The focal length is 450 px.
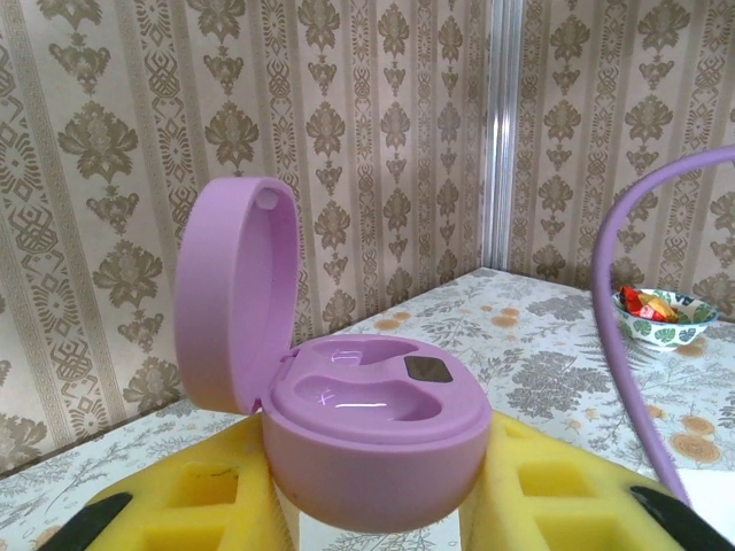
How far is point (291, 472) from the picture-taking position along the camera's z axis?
0.215 ft

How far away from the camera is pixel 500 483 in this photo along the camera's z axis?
0.205 ft

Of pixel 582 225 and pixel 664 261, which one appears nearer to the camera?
pixel 664 261

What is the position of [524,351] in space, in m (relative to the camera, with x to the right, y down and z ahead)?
(0.207, 0.102, 0.605)

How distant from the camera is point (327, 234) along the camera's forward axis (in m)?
0.656

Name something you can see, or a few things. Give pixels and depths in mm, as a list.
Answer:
- charging case (368, 443): 60 mm

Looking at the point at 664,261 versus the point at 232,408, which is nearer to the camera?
the point at 232,408

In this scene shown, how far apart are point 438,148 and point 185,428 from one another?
59.5 cm

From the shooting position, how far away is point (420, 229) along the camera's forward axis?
80.6 centimetres

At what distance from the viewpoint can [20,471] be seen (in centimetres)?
42.2

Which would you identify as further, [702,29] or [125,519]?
[702,29]

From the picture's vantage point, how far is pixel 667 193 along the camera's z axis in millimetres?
725

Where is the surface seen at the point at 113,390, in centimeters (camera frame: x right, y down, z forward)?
(-28.2, 12.5, 48.4)

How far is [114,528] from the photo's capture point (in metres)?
0.054

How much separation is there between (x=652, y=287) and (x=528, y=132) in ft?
1.193

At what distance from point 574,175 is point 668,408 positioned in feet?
1.582

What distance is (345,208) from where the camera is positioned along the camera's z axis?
26.37 inches

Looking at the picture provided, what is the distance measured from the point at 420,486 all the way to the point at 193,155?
0.507m
